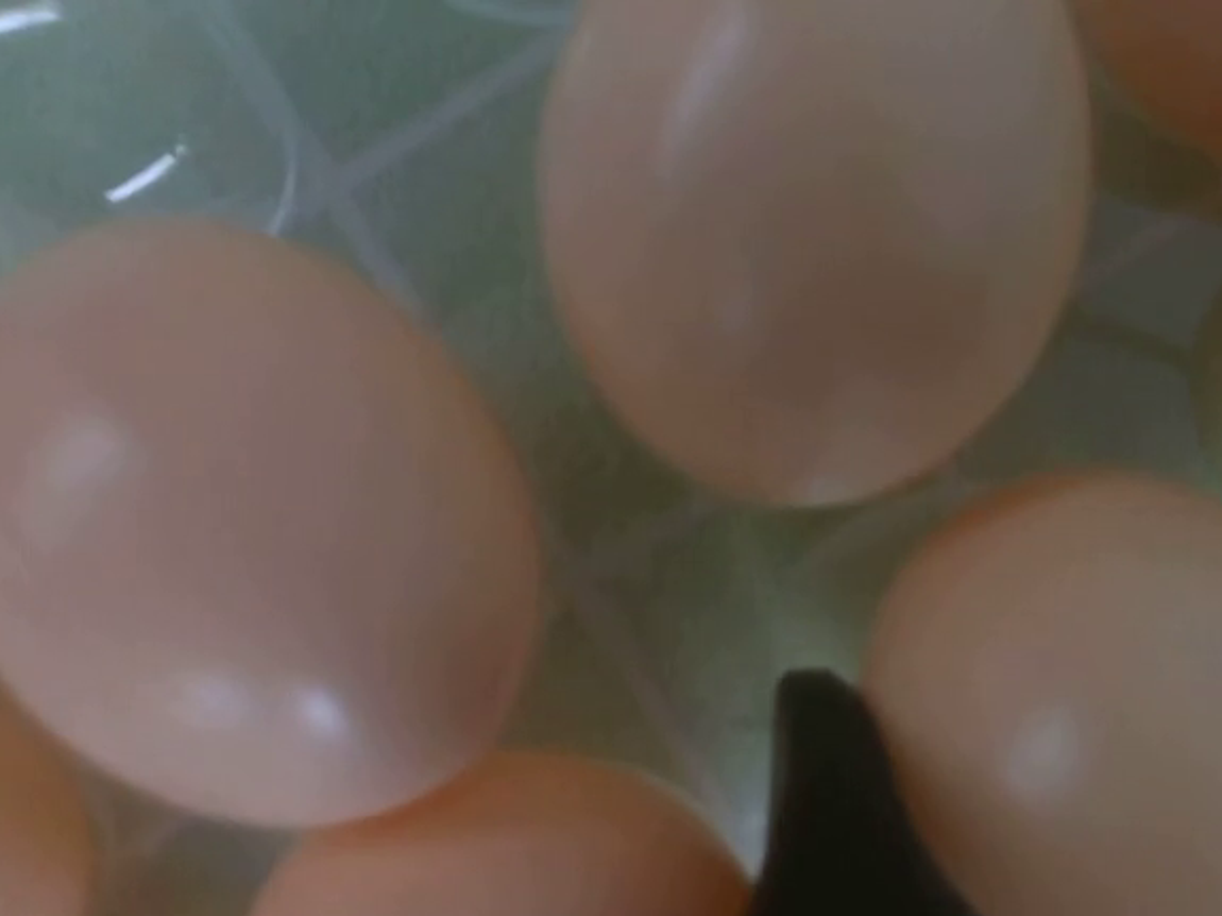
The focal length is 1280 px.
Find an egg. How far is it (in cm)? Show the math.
Location: (236, 532)
Edge pixels: (34, 262), (428, 788)
Size in pixels = sqrt((428 - 34)^2 + (788 - 262)^2) = 657 px
Actual size: about 5.5 cm
Distance = focal length * actual size / size in pixels = 1280 * 5.5 / 657 = 10.7 cm
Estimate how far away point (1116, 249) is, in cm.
13.3
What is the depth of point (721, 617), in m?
0.144
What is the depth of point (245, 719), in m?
0.103
